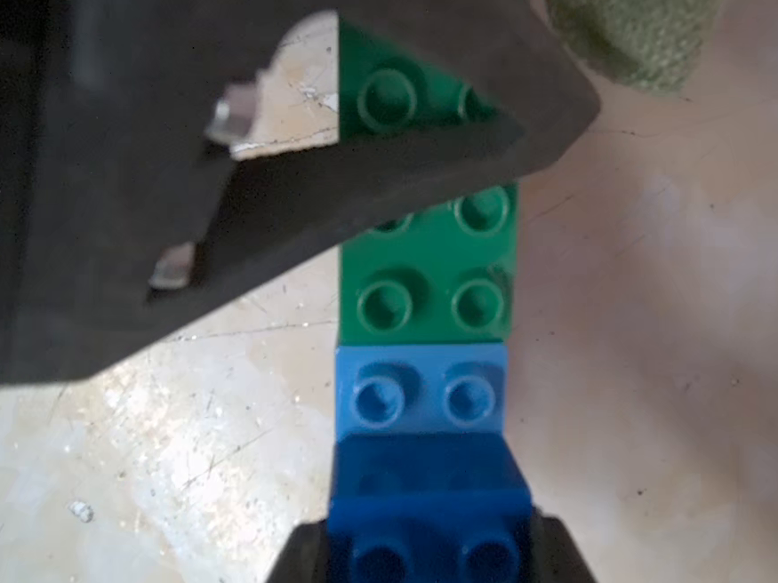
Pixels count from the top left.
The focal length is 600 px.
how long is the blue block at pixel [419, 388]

approximately 3.1 cm

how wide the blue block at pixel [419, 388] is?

approximately 1.6 cm

